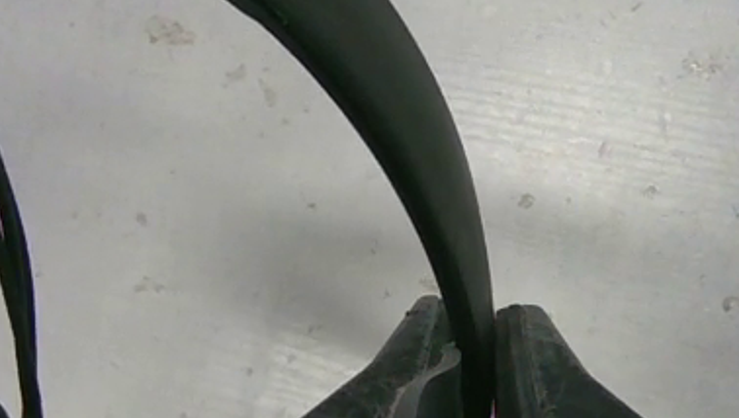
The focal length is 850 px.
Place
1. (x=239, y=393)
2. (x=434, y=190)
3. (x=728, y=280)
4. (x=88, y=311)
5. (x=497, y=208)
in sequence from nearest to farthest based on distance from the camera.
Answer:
(x=434, y=190) < (x=728, y=280) < (x=497, y=208) < (x=239, y=393) < (x=88, y=311)

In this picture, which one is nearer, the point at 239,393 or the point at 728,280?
the point at 728,280

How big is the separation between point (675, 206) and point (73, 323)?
0.783 feet

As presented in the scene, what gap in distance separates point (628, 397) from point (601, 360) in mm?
15

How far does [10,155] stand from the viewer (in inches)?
14.66

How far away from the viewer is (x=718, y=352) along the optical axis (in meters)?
0.269

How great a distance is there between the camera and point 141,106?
0.352 metres

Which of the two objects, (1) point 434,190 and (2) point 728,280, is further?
(2) point 728,280

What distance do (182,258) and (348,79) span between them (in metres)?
0.252

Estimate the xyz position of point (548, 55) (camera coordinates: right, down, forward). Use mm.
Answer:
(64, -55, 296)

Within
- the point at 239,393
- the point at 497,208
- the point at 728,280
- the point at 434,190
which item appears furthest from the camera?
the point at 239,393

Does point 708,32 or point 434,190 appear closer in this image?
point 434,190

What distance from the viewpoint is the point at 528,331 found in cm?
12.2

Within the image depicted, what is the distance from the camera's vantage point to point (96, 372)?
1.155 ft

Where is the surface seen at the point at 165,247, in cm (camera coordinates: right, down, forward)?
(-7.7, 1.5, 34.5)

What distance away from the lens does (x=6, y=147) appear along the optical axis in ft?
1.225

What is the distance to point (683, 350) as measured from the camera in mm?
273

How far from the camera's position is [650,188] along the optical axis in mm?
280

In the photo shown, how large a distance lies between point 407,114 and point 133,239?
0.856ft

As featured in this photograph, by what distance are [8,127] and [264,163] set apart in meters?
0.117

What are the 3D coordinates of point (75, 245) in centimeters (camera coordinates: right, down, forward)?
(-11.5, 1.4, 35.9)

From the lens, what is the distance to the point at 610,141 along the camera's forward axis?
28.6 cm

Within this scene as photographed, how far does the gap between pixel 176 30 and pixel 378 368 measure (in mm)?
268
